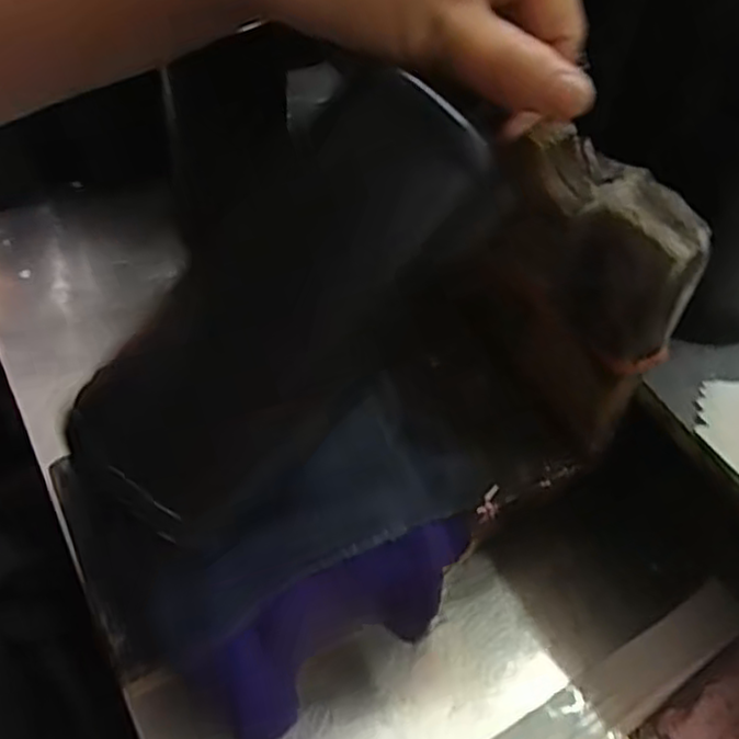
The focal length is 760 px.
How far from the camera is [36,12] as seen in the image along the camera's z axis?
29.0 cm

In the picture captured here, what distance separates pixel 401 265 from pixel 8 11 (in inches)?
7.04

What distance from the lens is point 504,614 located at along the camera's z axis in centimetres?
39.4

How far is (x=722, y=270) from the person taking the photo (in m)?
0.323

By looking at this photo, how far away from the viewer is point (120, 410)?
0.905 feet

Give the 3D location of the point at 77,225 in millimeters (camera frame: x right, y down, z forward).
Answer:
(-211, -104, 552)

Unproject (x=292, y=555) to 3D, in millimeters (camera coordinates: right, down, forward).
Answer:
(-30, 71, 293)

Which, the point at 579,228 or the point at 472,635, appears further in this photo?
the point at 472,635

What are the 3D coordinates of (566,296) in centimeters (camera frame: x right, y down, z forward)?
(8.3, -3.1, 32.2)

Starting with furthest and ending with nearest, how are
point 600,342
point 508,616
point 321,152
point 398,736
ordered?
point 508,616 → point 398,736 → point 600,342 → point 321,152

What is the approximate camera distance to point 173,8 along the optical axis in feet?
0.918

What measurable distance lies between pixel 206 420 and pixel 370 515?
7.7cm

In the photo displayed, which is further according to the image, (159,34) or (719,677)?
(719,677)

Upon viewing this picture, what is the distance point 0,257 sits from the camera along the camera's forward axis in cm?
53.9

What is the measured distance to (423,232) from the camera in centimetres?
26.9

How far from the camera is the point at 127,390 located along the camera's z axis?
0.277 meters

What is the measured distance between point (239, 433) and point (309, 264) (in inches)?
2.67

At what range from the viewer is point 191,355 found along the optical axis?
0.280 meters

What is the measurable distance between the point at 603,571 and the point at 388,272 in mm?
229

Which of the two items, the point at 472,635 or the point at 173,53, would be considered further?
the point at 472,635

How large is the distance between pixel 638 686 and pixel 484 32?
30.5 centimetres

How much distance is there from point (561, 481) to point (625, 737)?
0.120 meters

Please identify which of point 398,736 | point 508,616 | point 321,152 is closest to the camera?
point 321,152
